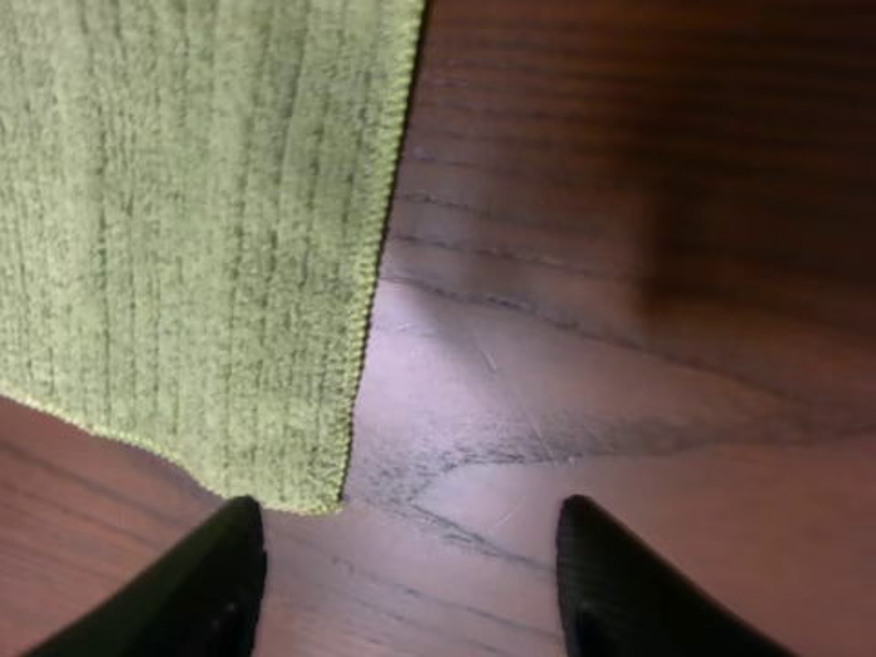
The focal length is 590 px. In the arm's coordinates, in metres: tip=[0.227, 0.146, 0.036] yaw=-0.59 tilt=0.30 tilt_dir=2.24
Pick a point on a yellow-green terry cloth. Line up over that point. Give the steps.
Yellow-green terry cloth: at (110, 161)
Where the gripper would land: (462, 408)
Offset right in the picture ≈ -0.088 m
Offset up in the picture ≈ 0.054 m
Picture right, in the arm's axes = (cos(yaw), sin(yaw)) = (cos(-0.59), sin(-0.59)) = (0.831, -0.556)
Picture up, in the arm's axes = (-sin(yaw), cos(yaw)) = (0.556, 0.831)
Move = offset right · picture right + offset up · picture up = -0.088 · (0.831, -0.556) + 0.054 · (0.556, 0.831) = (-0.043, 0.094) m
New position = tip + move = (0.227, 0.146) + (-0.043, 0.094) = (0.184, 0.240) m
Length of the move = √((-0.043)² + 0.094²) = 0.103 m
Lined up to begin with (within 0.02 m)? 0.103 ≥ 0.02, so no
